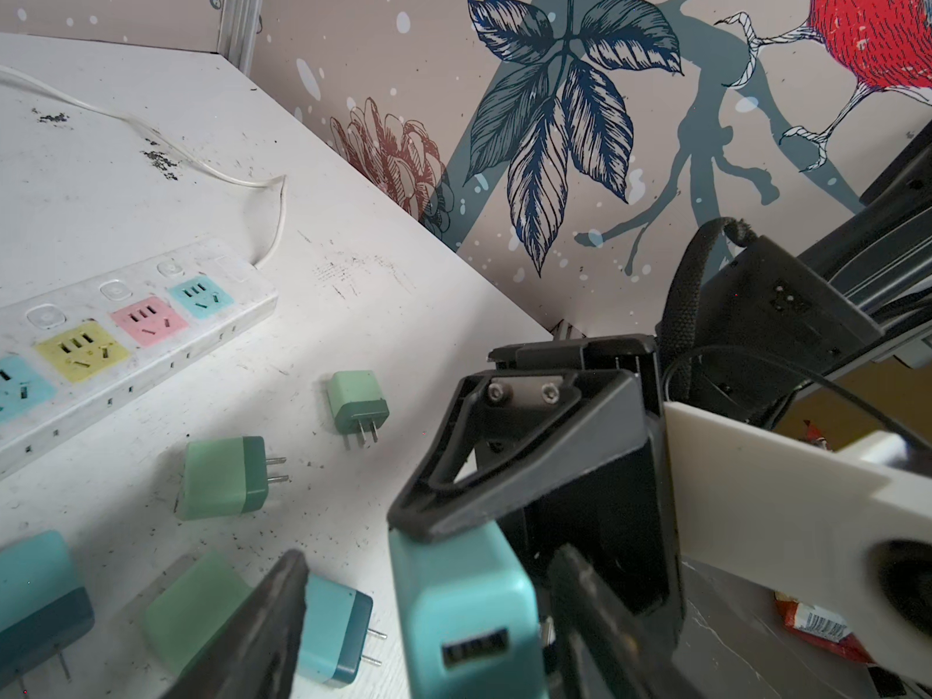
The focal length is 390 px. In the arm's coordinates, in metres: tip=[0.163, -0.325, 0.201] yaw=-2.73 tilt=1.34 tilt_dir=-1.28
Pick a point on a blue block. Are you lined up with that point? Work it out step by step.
Blue block: at (462, 583)
Spot straight below the gripper: (424, 568)
Error right in the image ≈ -0.004 m
Error up in the image ≈ -0.011 m
Image right, in the arm's axes = (cos(yaw), sin(yaw)) = (cos(-2.73), sin(-2.73)) = (-0.916, -0.400)
Image up, in the arm's axes = (-sin(yaw), cos(yaw)) = (0.400, -0.916)
Move = error right × image right + error up × image up = -0.004 × (-0.916, -0.400) + (-0.011) × (0.400, -0.916) = (-0.001, 0.012) m
New position = tip + move = (0.163, -0.325) + (-0.001, 0.012) = (0.162, -0.313) m
Distance to move = √((-0.001)² + 0.012²) = 0.012 m
Lined up (within 0.02 m)? 0.012 < 0.02, so yes
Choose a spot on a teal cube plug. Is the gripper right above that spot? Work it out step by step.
Teal cube plug: at (357, 403)
Spot straight below the gripper: (424, 568)
Error right in the image ≈ 0.023 m (as if seen from straight overhead; perspective puts the point's pixel left of the landing spot)
Error up in the image ≈ 0.173 m
Image right, in the arm's axes = (cos(yaw), sin(yaw)) = (cos(-2.73), sin(-2.73)) = (-0.916, -0.400)
Image up, in the arm's axes = (-sin(yaw), cos(yaw)) = (0.400, -0.916)
Move = error right × image right + error up × image up = 0.023 × (-0.916, -0.400) + 0.173 × (0.400, -0.916) = (0.048, -0.168) m
New position = tip + move = (0.163, -0.325) + (0.048, -0.168) = (0.211, -0.493) m
Distance to move = √(0.048² + (-0.168)²) = 0.175 m
Lined up (within 0.02 m)? 0.175 ≥ 0.02, so no
